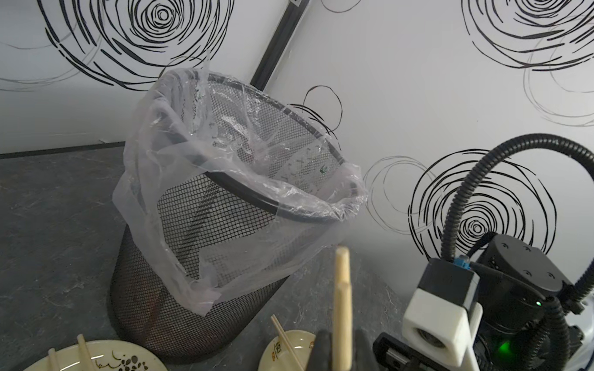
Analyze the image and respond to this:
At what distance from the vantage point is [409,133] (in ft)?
2.240

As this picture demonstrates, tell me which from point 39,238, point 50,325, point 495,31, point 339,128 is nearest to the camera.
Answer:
point 50,325

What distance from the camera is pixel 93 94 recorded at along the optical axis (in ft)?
1.829

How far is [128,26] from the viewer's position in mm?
520

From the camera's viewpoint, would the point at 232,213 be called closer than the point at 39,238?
Yes

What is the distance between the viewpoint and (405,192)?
28.22 inches

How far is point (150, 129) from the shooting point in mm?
241

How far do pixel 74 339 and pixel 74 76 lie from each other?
1.220 feet

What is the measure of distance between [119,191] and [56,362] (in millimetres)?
181

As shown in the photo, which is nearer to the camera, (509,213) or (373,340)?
(373,340)

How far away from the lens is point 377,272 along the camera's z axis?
802 mm

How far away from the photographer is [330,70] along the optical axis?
0.748m

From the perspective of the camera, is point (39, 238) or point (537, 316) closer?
point (537, 316)

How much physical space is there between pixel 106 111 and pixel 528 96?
0.839 metres

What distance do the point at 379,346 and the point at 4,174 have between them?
53.8 cm

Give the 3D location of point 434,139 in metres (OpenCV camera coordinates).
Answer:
(0.332, -0.104, 0.657)

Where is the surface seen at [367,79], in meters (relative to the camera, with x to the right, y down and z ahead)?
(0.181, -0.249, 0.705)

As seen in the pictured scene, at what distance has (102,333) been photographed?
1.243 ft

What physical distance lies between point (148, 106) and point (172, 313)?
7.86 inches

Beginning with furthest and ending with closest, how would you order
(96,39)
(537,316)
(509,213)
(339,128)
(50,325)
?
(339,128) > (509,213) > (96,39) > (50,325) > (537,316)

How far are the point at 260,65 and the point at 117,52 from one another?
0.358 metres

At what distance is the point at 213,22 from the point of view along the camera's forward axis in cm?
62.7

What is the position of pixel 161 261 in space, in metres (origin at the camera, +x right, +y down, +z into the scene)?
(-0.114, 0.060, 0.276)
